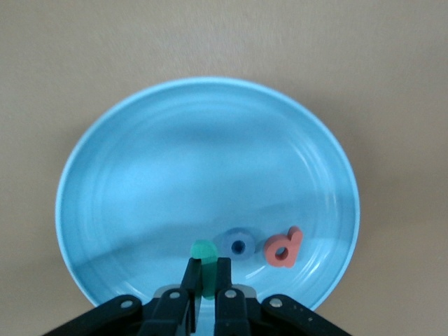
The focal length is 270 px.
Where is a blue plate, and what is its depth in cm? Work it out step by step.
Position in the image: (199, 157)
Opposite edges: (58, 189), (357, 195)
Span in pixels = √((357 − 58)² + (195 − 189)²) = 299 px
Real span ≈ 18.7 cm
Depth = focal length × real span ÷ span in pixels = 270 × 18.7 ÷ 299 = 16.9 cm
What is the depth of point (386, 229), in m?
0.213
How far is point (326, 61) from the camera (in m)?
0.177
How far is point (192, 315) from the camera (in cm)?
12.8
